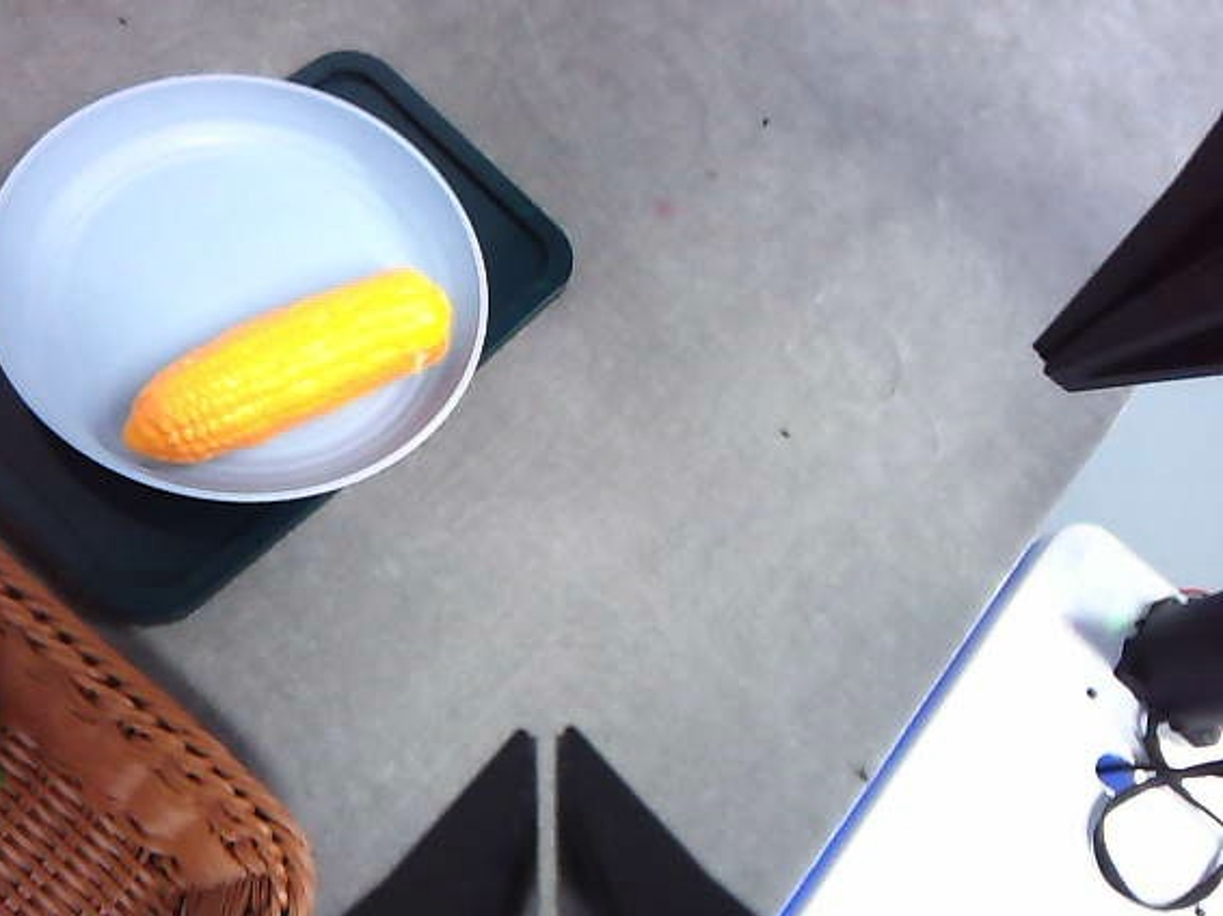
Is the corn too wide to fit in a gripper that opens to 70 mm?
nope
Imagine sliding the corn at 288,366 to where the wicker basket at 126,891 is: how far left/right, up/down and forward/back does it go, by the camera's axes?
44 mm left / 193 mm down / 48 mm back
